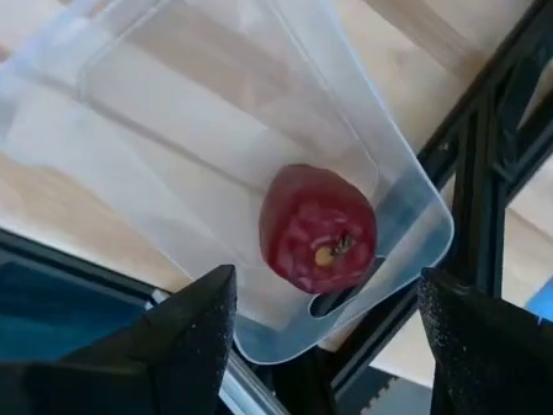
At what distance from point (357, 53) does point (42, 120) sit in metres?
0.188

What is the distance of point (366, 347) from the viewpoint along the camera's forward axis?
0.318 metres

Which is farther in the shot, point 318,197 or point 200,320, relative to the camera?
point 318,197

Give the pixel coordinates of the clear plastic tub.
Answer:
[202,138]

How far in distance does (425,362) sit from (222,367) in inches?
13.03

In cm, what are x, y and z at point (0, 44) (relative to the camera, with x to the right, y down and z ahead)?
(-14.4, -8.5, 21.3)

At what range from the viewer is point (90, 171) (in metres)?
0.248

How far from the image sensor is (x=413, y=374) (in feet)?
1.230

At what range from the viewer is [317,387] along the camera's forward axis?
0.833 ft

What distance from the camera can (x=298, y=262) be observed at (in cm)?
19.8

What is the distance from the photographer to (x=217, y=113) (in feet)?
0.797

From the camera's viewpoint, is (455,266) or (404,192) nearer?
(455,266)

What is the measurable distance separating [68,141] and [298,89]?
14.0 cm

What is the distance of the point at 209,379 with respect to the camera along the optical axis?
86 millimetres

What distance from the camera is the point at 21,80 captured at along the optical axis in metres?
0.221

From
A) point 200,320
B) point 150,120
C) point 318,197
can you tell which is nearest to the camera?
point 200,320

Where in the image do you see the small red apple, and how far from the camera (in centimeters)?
(318,243), 19.3 centimeters

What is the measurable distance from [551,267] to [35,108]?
0.414m

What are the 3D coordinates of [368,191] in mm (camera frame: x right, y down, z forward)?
(66, -11, 279)
